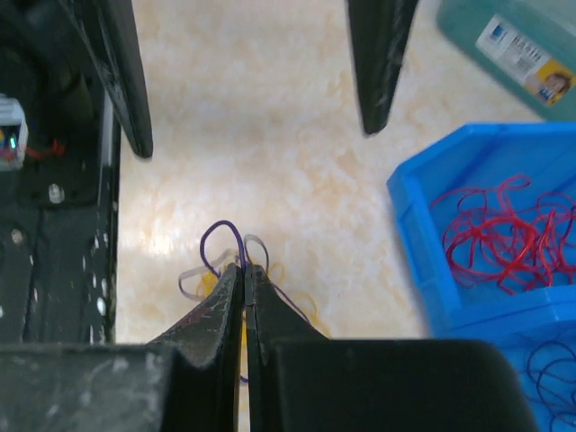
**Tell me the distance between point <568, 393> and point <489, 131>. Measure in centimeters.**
23.3 cm

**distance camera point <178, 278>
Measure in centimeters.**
34.0 cm

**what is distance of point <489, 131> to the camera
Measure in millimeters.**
330 mm

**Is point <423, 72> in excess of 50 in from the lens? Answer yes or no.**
No

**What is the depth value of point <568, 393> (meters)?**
0.346 m

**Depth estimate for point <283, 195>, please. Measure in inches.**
15.7 in

